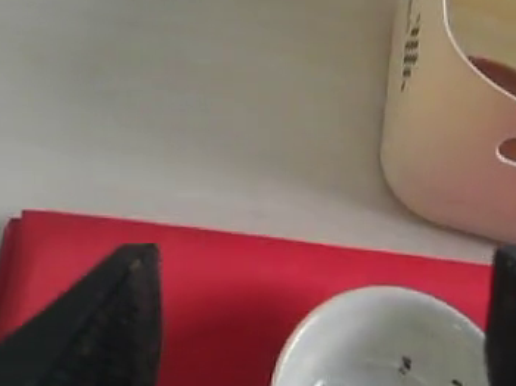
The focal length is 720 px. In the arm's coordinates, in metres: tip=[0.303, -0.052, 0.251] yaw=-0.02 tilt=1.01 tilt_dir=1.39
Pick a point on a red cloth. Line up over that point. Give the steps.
Red cloth: at (235, 290)
Going straight down, the gripper lands: below the picture
Error right in the picture ~ 0.018 m
Error up in the picture ~ 0.103 m
Picture right, in the arm's axes = (cos(yaw), sin(yaw)) = (cos(-0.02), sin(-0.02)) = (1.000, -0.020)
Picture up, in the arm's axes = (-sin(yaw), cos(yaw)) = (0.020, 1.000)
Move = error right * picture right + error up * picture up = 0.018 * (1.000, -0.020) + 0.103 * (0.020, 1.000) = (0.020, 0.103) m
New position = tip + move = (0.303, -0.052) + (0.020, 0.103) = (0.323, 0.051) m
Length of the move = sqrt(0.020**2 + 0.103**2) = 0.105 m
Lined up before the move (within 0.02 m)? 0.105 >= 0.02, so no
